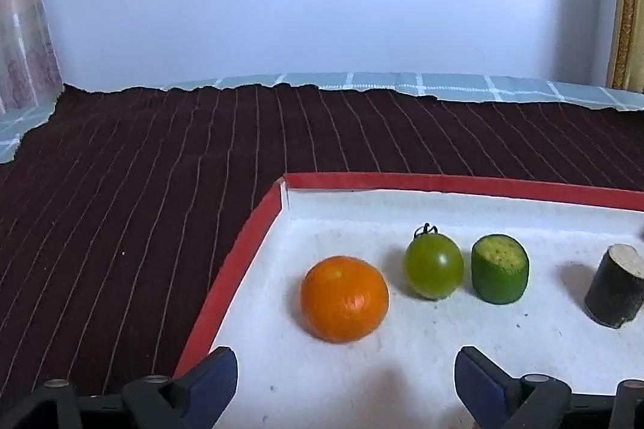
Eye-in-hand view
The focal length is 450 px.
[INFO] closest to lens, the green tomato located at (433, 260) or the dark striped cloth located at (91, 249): The green tomato.
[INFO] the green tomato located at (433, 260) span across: 34 mm.
